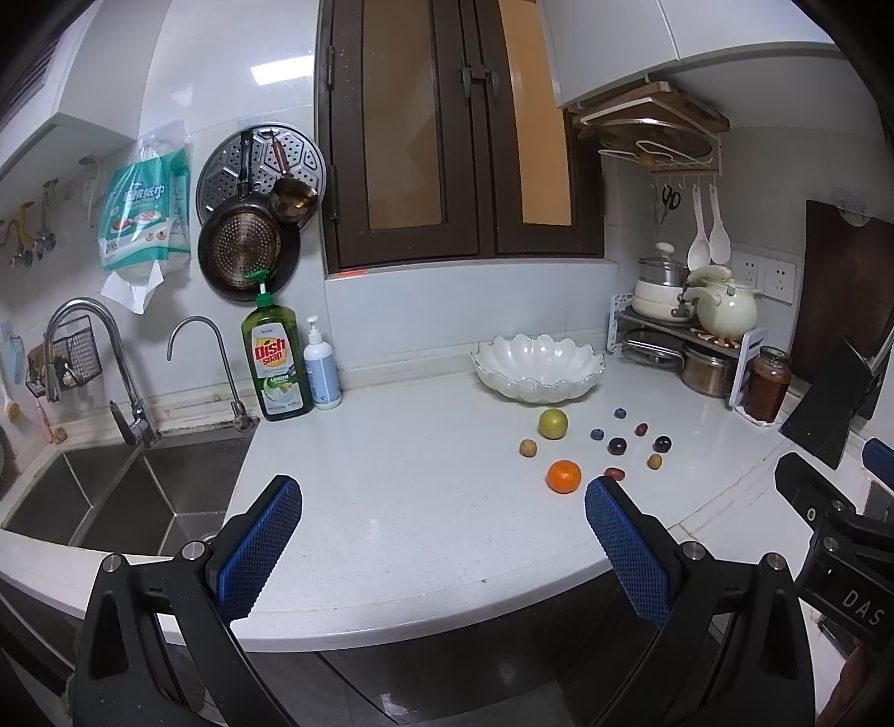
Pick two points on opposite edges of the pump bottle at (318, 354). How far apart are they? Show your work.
Physical size ≈ 19.1 cm
Edge pixels: (311, 316), (329, 409)
Size in the image = √((329 - 311)² + (409 - 316)²) = 95 px
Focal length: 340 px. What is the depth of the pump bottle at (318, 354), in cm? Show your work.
Distance = focal length × physical size / size in the image = 340 × 19.1 / 95 = 68.4 cm
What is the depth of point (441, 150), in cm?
69.5
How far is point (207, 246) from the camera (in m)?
0.542
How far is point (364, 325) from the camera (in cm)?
74.1
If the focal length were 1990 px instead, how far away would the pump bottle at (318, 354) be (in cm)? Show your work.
Distance = focal length × physical size / size in the image = 1990 × 19.1 / 95 = 400.1 cm
